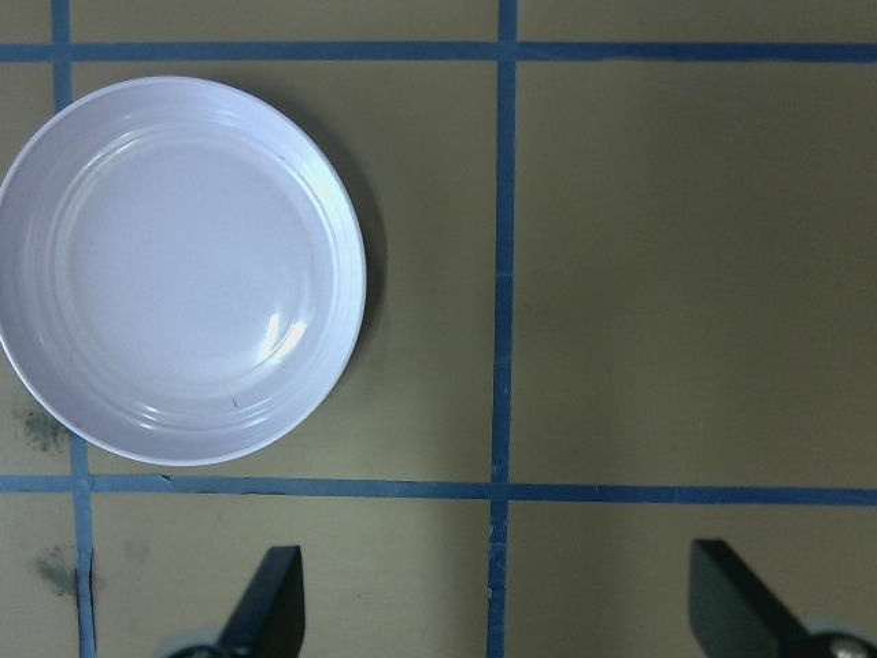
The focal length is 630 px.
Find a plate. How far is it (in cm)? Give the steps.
Pixel: (184, 259)
Opposite edges: (182, 78), (182, 464)
Size in the image = 464 - 78 = 386 px
Physical size ≈ 19.7 cm
Distance from the camera = focal length * physical size / size in the image = 630 * 19.7 / 386 = 32.2 cm
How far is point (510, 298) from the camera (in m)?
0.344
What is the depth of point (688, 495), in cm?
35.0
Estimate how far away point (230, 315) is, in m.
0.347
